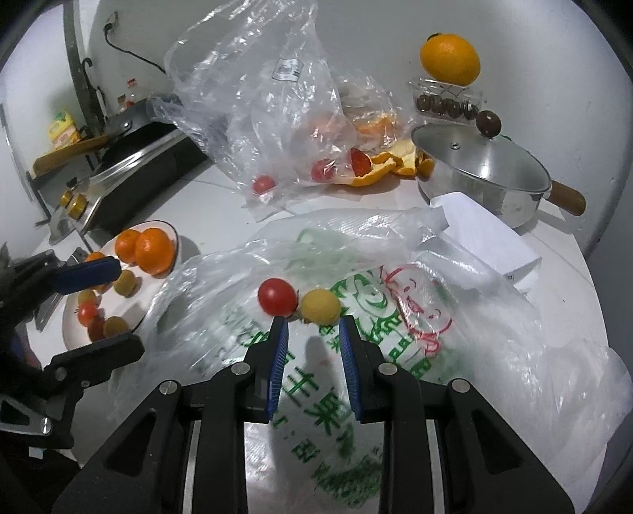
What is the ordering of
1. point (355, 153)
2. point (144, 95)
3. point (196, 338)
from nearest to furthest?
point (196, 338) < point (355, 153) < point (144, 95)

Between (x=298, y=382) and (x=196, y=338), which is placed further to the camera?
(x=196, y=338)

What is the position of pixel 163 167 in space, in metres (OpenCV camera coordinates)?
(-0.245, -0.151, 0.327)

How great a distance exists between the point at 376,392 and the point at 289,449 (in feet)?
0.272

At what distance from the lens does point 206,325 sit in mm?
172

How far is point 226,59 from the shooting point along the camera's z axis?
7.53 inches

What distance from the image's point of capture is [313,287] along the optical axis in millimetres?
176

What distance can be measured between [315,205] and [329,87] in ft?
0.456

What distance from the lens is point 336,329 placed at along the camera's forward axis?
0.526ft

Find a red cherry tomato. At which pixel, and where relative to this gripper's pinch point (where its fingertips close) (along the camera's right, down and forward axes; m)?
(277, 297), offset (-0.024, -0.011, 0.027)

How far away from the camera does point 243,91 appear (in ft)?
0.730

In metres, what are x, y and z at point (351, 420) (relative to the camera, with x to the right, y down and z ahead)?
(0.023, 0.093, 0.117)

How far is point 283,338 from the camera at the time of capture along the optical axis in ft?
0.339

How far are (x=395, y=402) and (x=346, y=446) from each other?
0.078 metres

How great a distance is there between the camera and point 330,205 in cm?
26.1

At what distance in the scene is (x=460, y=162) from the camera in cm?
18.5

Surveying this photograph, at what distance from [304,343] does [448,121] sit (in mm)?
373

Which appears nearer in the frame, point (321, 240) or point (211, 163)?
point (321, 240)

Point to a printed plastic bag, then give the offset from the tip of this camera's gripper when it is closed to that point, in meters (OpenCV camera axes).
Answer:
[396, 324], offset (0.055, 0.008, 0.025)
